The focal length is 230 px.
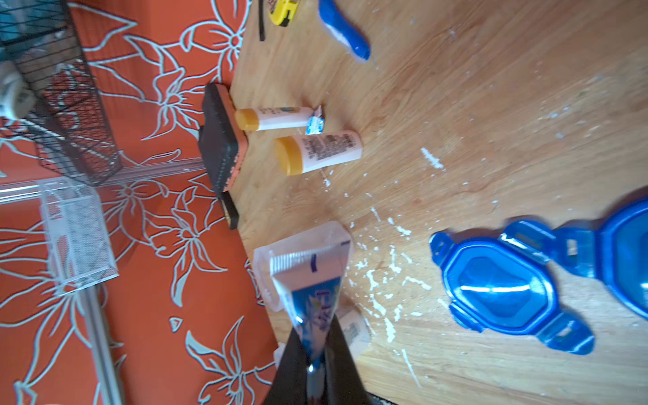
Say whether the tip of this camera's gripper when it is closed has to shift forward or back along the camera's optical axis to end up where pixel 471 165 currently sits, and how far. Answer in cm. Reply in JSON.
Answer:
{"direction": "forward", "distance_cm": 11.4}

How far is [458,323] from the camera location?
24.9cm

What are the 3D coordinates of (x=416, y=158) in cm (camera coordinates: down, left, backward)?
(-4.0, -10.9, -24.9)

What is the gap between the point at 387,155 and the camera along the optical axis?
277mm

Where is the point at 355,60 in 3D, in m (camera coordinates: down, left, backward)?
(-0.159, -0.048, -0.284)

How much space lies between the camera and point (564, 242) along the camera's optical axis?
6.73 inches

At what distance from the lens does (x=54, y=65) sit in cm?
28.6

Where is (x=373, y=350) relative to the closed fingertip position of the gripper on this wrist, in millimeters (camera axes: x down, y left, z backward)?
(190, -94, -286)

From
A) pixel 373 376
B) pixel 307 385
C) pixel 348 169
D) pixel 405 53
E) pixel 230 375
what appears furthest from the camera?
pixel 230 375

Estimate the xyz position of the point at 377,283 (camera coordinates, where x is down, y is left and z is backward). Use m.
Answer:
(0.119, -0.090, -0.338)

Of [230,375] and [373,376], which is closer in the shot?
[373,376]

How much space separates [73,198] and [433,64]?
90.2 cm

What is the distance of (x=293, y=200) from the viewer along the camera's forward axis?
480 millimetres

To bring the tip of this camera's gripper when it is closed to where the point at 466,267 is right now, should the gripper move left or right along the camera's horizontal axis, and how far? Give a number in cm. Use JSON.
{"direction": "right", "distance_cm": 14.7}

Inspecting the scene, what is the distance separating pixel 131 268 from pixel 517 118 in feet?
3.051

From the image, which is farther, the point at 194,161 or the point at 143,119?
the point at 194,161

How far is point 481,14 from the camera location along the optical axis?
0.181 metres

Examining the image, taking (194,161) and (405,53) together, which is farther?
(194,161)

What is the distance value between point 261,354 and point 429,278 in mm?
739

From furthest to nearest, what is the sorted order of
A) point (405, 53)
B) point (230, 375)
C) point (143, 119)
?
point (230, 375) → point (143, 119) → point (405, 53)

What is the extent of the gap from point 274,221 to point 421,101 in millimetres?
430

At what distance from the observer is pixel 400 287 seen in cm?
30.6

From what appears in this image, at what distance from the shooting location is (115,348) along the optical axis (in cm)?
62.1

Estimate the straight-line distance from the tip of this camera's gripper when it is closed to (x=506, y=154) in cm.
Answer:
20.1

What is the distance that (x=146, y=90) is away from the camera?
546 mm

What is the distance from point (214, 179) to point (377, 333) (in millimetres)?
588

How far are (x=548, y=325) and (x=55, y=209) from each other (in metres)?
0.996
